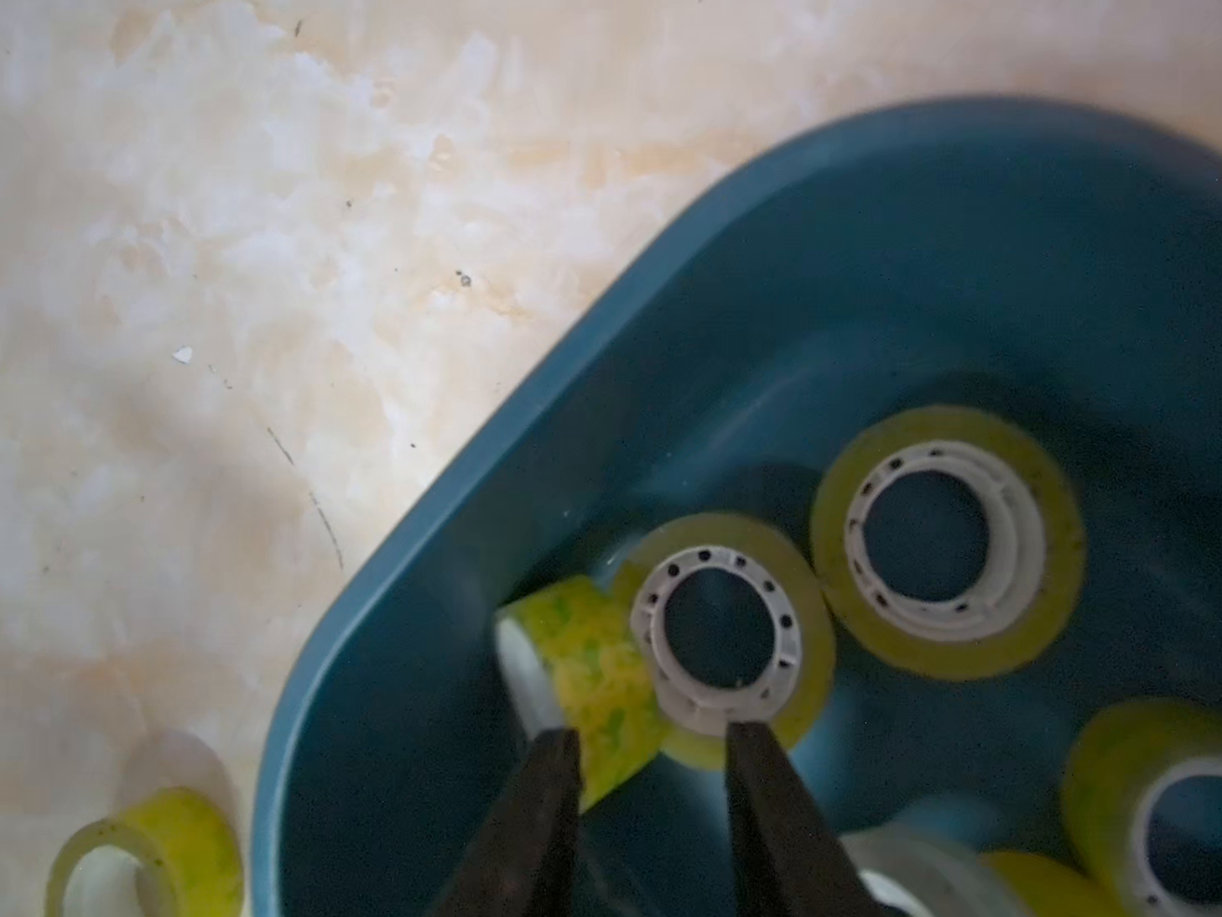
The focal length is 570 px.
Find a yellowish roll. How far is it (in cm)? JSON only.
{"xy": [576, 676], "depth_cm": 10.8}
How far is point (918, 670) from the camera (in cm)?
10.9
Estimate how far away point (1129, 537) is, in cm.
11.4
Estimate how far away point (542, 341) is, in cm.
15.3
